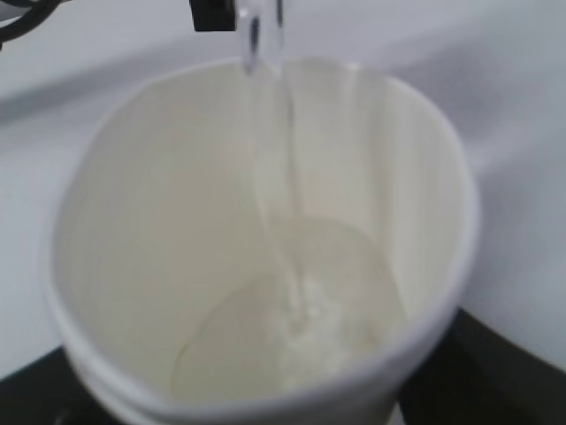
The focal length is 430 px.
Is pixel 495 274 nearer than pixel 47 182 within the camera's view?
Yes

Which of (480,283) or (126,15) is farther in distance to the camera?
(126,15)

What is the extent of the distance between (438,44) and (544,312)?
0.811 feet

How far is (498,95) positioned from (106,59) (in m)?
0.366

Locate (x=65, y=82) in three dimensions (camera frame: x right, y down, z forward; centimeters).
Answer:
(-21.0, -10.8, 41.8)

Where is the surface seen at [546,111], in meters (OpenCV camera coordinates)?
(0.159, -0.052, 0.267)

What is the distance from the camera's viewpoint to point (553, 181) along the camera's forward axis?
0.736 feet

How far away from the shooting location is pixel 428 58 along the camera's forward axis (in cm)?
33.9

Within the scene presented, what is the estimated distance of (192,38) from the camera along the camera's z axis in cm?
45.1

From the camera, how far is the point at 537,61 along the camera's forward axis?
12.20 inches

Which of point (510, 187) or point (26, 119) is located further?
point (26, 119)

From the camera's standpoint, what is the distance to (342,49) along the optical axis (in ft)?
1.235

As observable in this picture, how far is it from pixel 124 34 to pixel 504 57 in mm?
393

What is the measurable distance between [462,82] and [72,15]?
1.690ft

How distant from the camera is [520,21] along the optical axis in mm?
358

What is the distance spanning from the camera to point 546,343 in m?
0.165

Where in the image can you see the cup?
[133, 265]

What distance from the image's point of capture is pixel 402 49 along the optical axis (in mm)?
358
